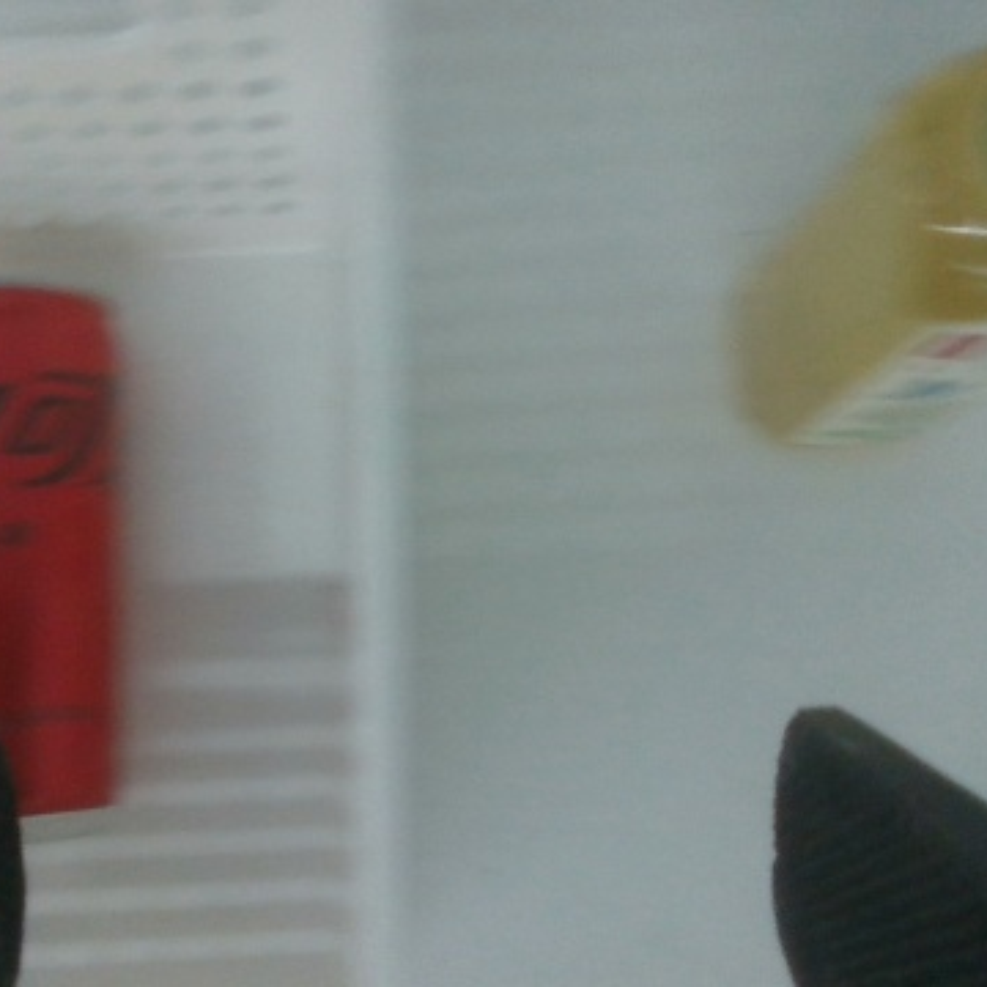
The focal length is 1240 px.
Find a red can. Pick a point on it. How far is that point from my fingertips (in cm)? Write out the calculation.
Where the fingertips would meet: at (400, 818), depth ≈ 11.9 cm
Red can: at (15, 535), depth ≈ 29.9 cm
Forward = object depth − fingertip depth = 29.9 − 11.9 = 18.0 cm
Right of the fingertips ≈ -8.6 cm
Down from the fingertips ≈ -2.1 cm
Distance = √(forward² + right² + down²) = √(18.0² + (-8.6)² + (-2.1)²) = 20.1 cm
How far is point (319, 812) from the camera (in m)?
0.348
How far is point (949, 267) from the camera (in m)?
0.260
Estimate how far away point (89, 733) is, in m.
0.299
